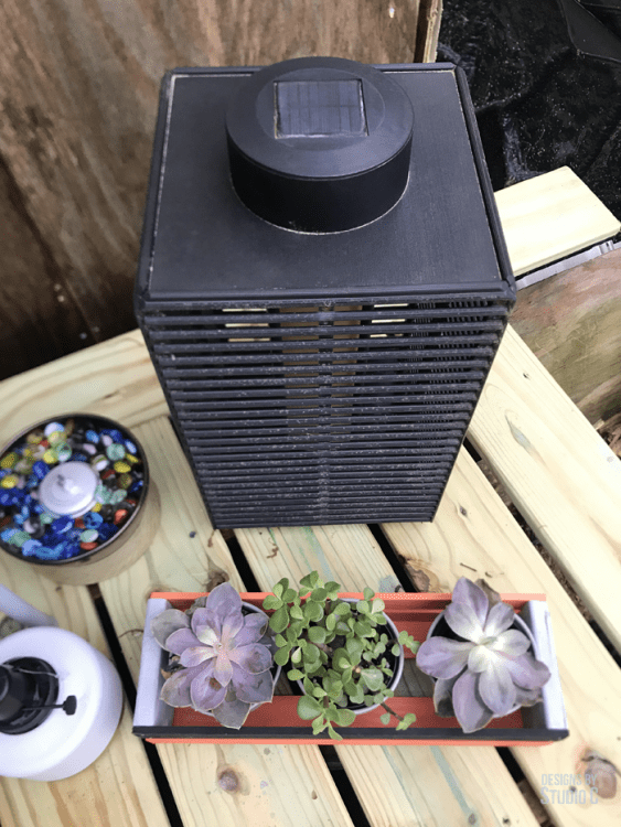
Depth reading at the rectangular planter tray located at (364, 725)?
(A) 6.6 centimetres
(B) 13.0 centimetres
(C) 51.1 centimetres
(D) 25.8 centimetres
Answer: (C) 51.1 centimetres
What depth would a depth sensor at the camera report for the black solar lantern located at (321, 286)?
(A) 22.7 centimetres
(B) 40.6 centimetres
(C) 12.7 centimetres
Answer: (B) 40.6 centimetres
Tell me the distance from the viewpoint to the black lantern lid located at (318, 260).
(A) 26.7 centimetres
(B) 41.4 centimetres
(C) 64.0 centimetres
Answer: (B) 41.4 centimetres
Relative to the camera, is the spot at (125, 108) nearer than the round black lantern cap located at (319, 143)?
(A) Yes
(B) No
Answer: (B) No
